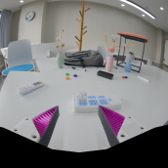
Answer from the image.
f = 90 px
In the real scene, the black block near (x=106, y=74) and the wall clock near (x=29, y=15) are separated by 300cm, point to point.
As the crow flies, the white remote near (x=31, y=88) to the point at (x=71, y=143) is 35cm.
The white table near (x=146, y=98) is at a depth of 43cm.
